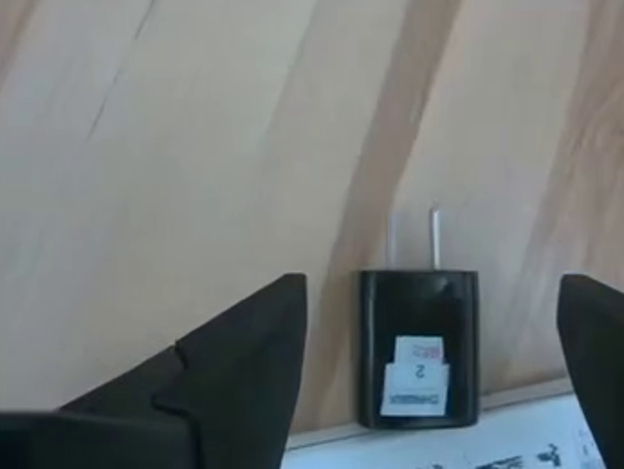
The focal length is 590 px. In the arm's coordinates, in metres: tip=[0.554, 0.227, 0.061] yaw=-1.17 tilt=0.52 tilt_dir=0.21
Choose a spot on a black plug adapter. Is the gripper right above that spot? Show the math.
Black plug adapter: at (419, 345)
Where the gripper would land: (408, 291)
Offset right in the picture ≈ 0.003 m
Offset up in the picture ≈ -0.013 m
Picture right, in the arm's axes = (cos(yaw), sin(yaw)) = (cos(-1.17), sin(-1.17)) = (0.390, -0.921)
Picture up, in the arm's axes = (-sin(yaw), cos(yaw)) = (0.921, 0.390)
Move = offset right · picture right + offset up · picture up = 0.003 · (0.390, -0.921) + (-0.013) · (0.921, 0.390) = (-0.011, -0.008) m
Goal = tip + move = (0.554, 0.227) + (-0.011, -0.008) = (0.543, 0.219) m
Distance to move = √((-0.011)² + (-0.008)²) = 0.014 m
Lined up (within 0.02 m)? 0.014 < 0.02, so yes
